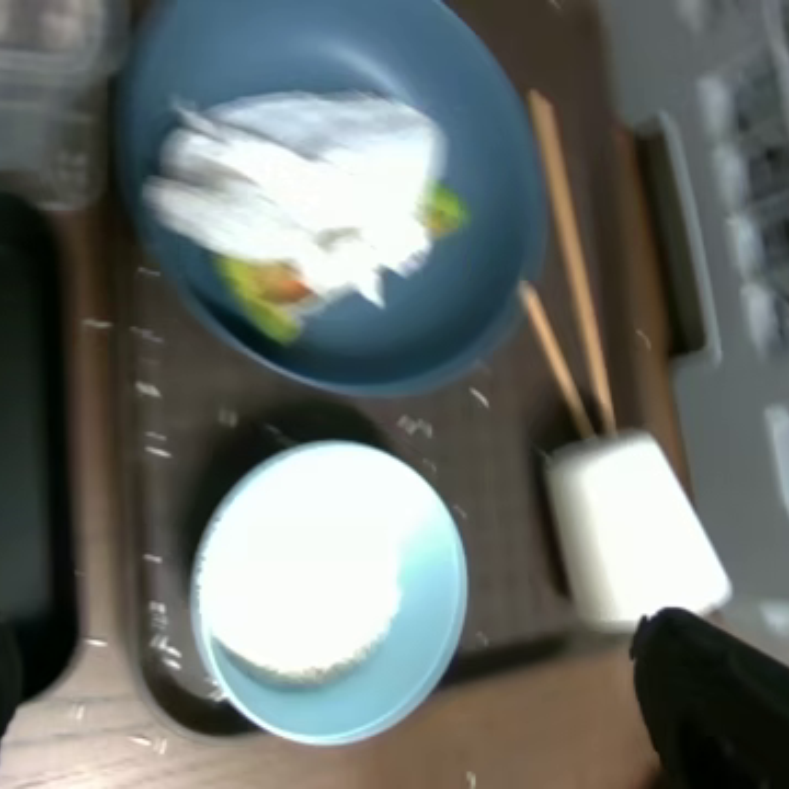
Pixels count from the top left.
What is the projected distance from the fingertips to the dark-blue bowl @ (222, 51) along the approach direction?
[A] 12.7 centimetres
[B] 8.5 centimetres
[C] 19.0 centimetres
[D] 28.5 centimetres
[D]
Relative to the gripper, how far over to the left or right is the dark-blue bowl?
[A] 4.6 centimetres to the right
[B] 4.6 centimetres to the left
[B]
Would a 10 centimetres advance of the TCP along its approach vector fall short of the brown tray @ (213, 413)?
[A] Yes
[B] No
[A]
In order to align with the brown tray, should the arm translate left or right?
[A] left
[B] right
[A]
